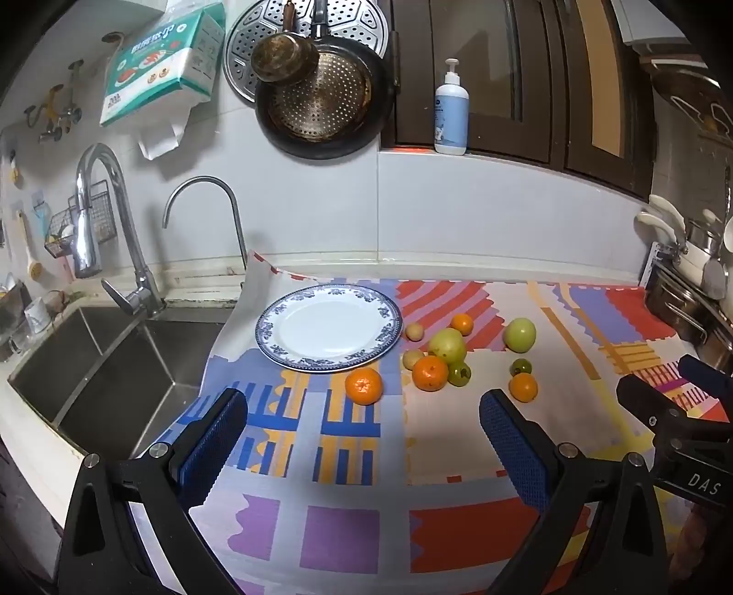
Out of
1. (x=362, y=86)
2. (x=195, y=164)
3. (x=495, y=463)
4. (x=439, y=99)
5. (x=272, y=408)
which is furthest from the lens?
(x=195, y=164)

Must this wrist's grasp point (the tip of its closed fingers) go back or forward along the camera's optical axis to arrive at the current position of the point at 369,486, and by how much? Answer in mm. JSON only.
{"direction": "forward", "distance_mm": 87}

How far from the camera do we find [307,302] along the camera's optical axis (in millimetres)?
473

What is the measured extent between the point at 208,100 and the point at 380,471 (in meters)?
0.59

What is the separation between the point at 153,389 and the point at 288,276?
419mm

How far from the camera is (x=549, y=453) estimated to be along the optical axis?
2.38 inches

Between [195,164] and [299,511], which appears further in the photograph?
[195,164]

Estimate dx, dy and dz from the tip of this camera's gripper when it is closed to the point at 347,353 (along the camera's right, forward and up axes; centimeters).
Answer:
(-2.1, 23.6, -2.1)

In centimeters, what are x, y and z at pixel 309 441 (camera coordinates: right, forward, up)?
(-5.3, 25.8, -13.1)

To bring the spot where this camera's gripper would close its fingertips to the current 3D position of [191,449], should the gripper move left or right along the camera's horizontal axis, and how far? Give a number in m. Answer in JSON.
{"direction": "left", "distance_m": 0.049}

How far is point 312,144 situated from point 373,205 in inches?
5.94

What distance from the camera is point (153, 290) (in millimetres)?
482

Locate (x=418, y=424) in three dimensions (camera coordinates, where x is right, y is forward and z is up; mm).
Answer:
(57, 274, -119)

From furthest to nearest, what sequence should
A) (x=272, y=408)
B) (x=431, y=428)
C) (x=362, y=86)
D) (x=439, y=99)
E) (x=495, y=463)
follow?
(x=439, y=99) → (x=362, y=86) → (x=272, y=408) → (x=431, y=428) → (x=495, y=463)

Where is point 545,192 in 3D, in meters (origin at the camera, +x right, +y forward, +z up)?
(0.348, 0.419, 0.227)

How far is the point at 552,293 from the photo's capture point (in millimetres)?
492

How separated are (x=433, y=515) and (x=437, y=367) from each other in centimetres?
15.9

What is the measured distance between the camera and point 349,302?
47.4 centimetres

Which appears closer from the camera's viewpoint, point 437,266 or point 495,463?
point 495,463

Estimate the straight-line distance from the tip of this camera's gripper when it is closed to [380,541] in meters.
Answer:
0.16

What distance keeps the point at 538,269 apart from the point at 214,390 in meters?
0.62

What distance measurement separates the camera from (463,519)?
182 millimetres

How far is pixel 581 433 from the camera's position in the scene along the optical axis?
231 millimetres

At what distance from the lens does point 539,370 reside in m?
0.33

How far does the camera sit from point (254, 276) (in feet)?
1.45

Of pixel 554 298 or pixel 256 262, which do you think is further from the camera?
pixel 554 298

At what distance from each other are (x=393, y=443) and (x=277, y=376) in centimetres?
16.6
